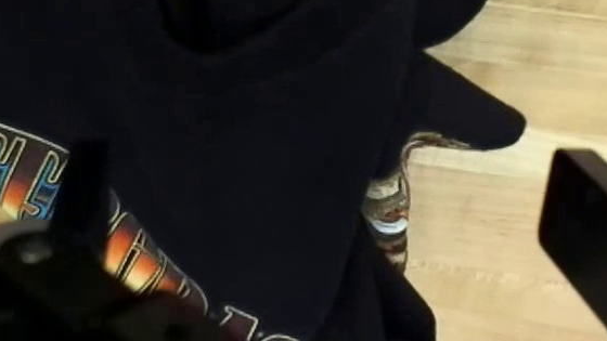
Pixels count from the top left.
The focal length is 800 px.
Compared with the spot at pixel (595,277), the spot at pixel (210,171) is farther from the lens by 99 mm.
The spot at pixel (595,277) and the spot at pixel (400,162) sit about 134 mm from each other.
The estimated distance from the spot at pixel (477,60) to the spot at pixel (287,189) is 125 mm.
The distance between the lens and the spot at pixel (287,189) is 257 mm.
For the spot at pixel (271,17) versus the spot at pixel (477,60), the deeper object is the spot at pixel (477,60).
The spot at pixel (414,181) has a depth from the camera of 372 mm.
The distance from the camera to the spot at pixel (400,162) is 285 mm.
